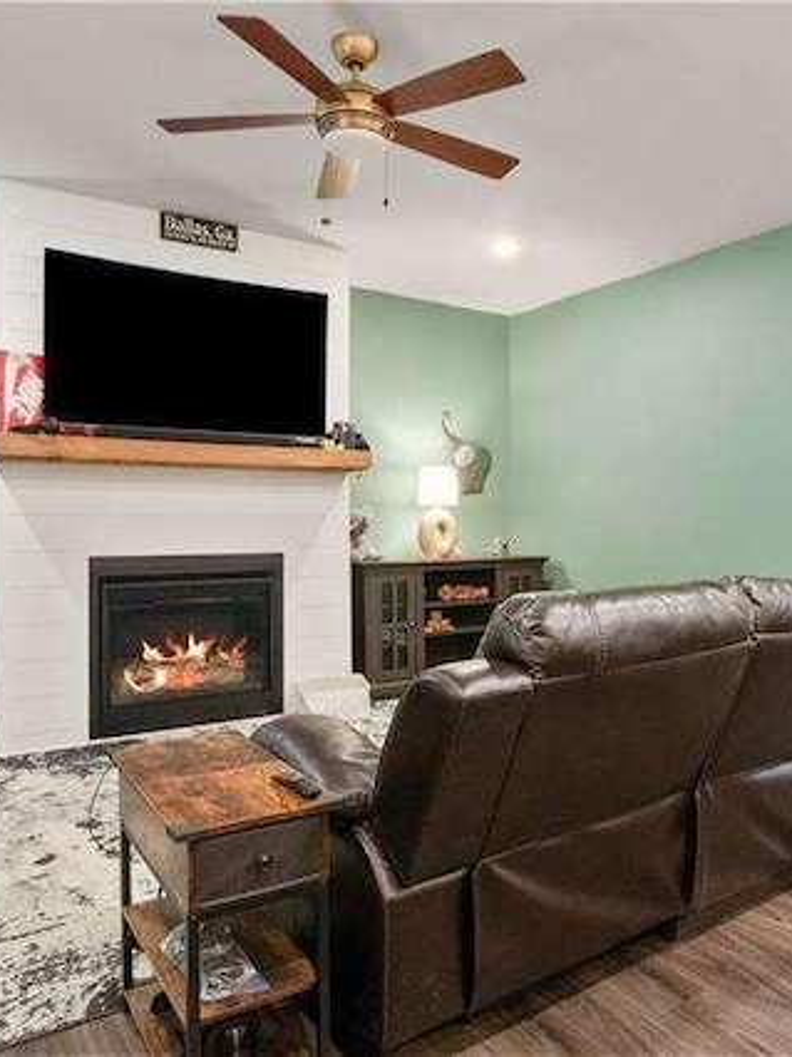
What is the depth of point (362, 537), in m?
5.30
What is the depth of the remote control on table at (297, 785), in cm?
155.1
